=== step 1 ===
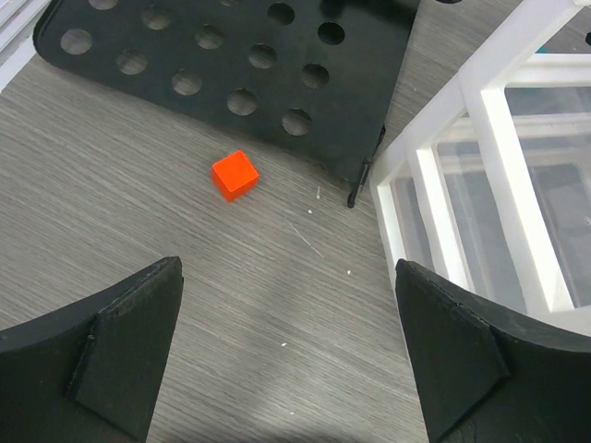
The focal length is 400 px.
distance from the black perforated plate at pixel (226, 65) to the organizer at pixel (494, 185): 21 cm.
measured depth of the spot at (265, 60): 32 cm.
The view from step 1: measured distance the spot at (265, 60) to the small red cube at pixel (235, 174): 11 cm.
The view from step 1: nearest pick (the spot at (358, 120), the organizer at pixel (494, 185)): The organizer at pixel (494, 185).
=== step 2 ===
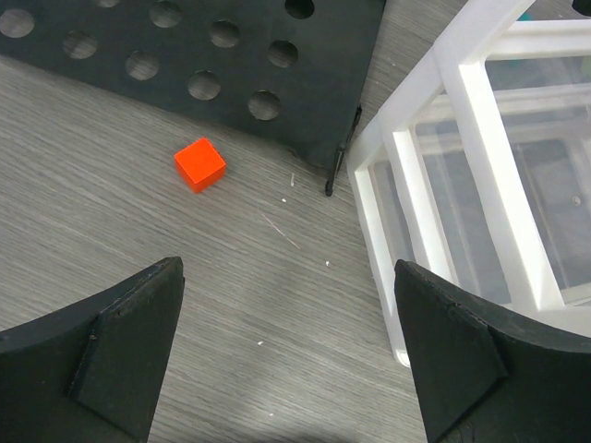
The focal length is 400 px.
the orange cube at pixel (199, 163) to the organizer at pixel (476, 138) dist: 17 cm.
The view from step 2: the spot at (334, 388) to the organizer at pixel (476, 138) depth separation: 10 cm.
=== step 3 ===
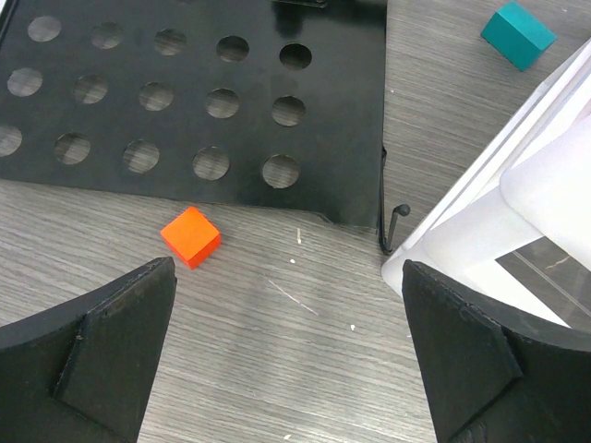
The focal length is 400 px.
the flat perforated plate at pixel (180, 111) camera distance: 28 cm.
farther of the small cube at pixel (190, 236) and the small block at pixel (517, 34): The small block.
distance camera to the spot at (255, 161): 27 cm.
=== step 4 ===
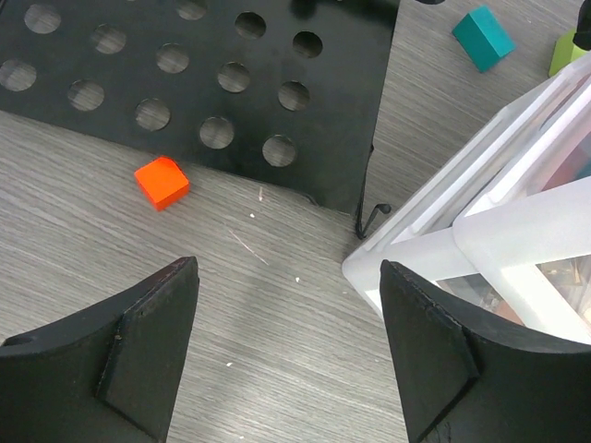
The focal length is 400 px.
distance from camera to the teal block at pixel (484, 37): 35 cm.
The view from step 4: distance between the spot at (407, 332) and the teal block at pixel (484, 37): 34 cm.
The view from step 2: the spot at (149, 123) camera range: 29 cm.
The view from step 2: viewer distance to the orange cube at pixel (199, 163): 26 cm.
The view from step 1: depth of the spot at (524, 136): 29 cm.
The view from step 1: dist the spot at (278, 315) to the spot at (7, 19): 35 cm.
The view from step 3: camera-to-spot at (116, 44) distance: 29 cm.
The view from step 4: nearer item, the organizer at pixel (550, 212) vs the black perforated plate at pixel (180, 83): The organizer.
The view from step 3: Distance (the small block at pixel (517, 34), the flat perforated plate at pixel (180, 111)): 27 cm.
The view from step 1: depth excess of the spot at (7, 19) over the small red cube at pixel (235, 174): 6 cm.
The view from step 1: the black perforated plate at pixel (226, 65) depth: 31 cm.
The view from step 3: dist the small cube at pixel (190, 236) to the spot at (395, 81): 20 cm.
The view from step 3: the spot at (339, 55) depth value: 31 cm.
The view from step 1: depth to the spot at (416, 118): 26 cm.
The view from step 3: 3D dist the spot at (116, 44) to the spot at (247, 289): 21 cm.
